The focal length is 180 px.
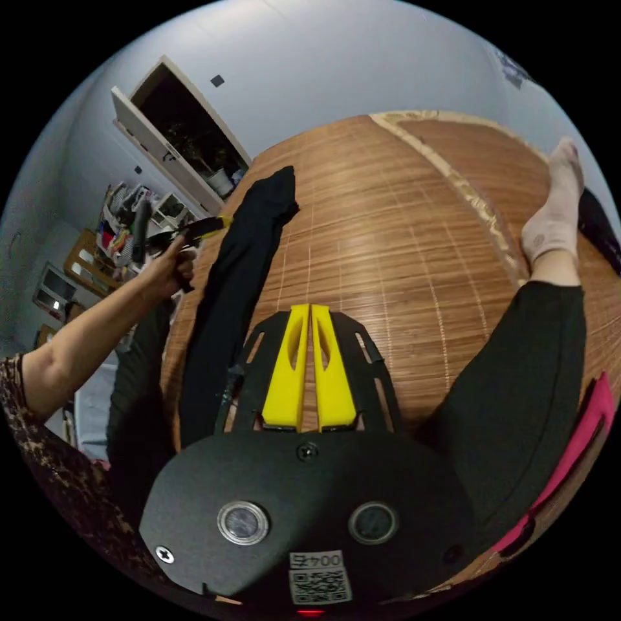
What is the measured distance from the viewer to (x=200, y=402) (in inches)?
11.59

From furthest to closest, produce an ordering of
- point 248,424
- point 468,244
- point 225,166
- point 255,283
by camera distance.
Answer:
point 225,166 → point 255,283 → point 468,244 → point 248,424

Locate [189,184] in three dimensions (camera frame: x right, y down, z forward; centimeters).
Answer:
(-135.5, -143.8, 140.6)

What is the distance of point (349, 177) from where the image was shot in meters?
0.40

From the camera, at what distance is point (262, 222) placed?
1.393ft

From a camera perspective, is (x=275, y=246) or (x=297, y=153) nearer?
(x=275, y=246)

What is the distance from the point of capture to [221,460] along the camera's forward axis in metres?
0.04

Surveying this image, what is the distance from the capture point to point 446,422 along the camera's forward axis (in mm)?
155

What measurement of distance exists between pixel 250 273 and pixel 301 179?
1.295 feet

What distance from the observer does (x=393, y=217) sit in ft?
0.95

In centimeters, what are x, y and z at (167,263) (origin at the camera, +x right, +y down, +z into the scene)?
(-24.3, -8.7, 24.1)

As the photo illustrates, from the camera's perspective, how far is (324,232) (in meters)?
0.34

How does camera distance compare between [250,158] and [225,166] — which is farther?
[225,166]

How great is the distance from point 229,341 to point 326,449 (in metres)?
0.30

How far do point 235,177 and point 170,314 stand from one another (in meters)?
2.75

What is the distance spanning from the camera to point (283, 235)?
1.301 ft

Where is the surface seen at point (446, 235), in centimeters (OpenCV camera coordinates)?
(22.3, -13.2, 23.3)

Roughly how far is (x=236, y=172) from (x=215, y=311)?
306.2cm

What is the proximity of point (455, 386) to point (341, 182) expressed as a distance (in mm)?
499

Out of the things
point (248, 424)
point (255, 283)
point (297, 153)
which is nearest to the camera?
point (248, 424)

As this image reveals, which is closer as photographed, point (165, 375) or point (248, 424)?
point (248, 424)

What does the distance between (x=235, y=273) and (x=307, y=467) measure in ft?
1.32

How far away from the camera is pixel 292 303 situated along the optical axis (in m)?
0.31
